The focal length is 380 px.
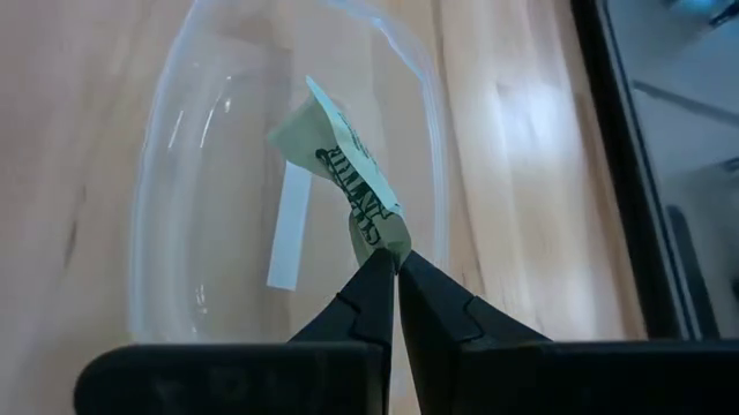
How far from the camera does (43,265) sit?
12.1cm

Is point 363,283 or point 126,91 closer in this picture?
point 363,283

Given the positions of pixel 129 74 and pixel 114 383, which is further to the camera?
pixel 129 74

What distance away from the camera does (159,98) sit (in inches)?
5.86

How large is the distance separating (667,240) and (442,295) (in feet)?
0.801

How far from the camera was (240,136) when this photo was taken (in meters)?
0.158

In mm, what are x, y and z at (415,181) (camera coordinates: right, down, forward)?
(24, -12, 190)

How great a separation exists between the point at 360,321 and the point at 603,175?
257 mm

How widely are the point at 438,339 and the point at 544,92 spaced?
0.239 m

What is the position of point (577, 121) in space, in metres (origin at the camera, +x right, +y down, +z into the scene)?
(0.148, -0.059, 0.263)

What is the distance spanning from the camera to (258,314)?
143mm

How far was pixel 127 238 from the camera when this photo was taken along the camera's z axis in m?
0.132

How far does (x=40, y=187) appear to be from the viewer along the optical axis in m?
0.126

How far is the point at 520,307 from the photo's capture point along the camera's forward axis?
199 mm

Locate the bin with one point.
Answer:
[173, 241]

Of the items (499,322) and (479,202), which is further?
(479,202)

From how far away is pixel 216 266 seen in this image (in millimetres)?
141

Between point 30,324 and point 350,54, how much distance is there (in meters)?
0.168
